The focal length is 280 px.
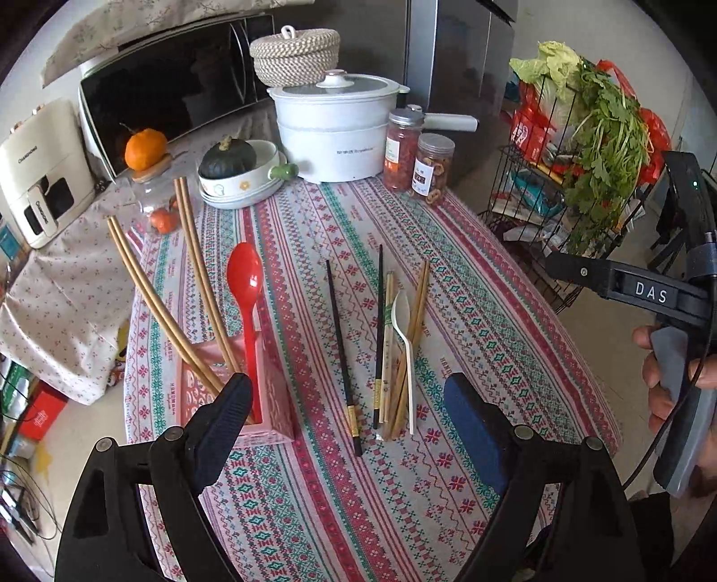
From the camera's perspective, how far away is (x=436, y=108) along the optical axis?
0.549 meters

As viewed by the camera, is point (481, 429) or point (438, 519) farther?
point (438, 519)

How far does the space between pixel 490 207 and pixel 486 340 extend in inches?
15.79

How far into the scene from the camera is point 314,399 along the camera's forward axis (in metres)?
0.272

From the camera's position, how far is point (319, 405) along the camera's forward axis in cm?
26.8

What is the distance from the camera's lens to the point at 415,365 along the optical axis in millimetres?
290

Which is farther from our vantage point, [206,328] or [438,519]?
[206,328]

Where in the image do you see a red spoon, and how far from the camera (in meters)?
(245, 286), 0.186 meters

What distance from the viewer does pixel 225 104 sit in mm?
470

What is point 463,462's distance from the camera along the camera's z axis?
22.3 centimetres

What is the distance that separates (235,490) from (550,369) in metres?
0.383

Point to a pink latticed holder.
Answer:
(273, 403)

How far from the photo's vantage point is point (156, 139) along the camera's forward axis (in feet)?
1.038

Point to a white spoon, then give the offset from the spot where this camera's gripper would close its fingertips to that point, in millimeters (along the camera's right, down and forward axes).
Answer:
(403, 326), offset (61, -7, 181)

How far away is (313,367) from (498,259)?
30.8 cm

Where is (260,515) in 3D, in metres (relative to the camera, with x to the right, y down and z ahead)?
(-0.088, 0.209, 0.198)

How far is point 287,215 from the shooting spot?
43.6 centimetres

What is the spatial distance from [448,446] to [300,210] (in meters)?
0.407

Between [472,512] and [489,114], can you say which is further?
[489,114]

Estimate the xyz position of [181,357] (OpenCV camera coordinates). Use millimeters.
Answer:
(-137, 45, 190)
